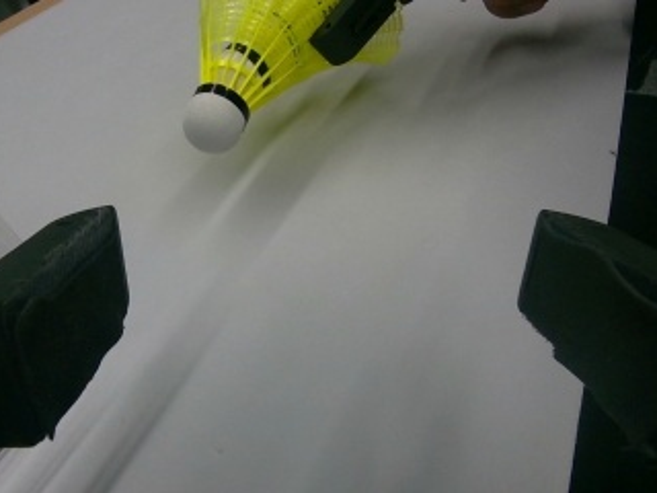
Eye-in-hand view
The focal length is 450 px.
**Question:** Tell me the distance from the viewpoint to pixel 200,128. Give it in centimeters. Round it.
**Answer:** Roughly 19cm.

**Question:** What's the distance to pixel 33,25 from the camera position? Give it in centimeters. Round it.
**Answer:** Maybe 40cm.

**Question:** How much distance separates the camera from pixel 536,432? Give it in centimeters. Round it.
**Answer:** I'd say 14cm.

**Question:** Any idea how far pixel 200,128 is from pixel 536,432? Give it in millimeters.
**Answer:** They're about 171mm apart.

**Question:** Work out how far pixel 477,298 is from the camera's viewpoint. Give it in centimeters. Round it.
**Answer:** It's roughly 18cm from the lens.

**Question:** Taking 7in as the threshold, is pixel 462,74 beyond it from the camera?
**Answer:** yes

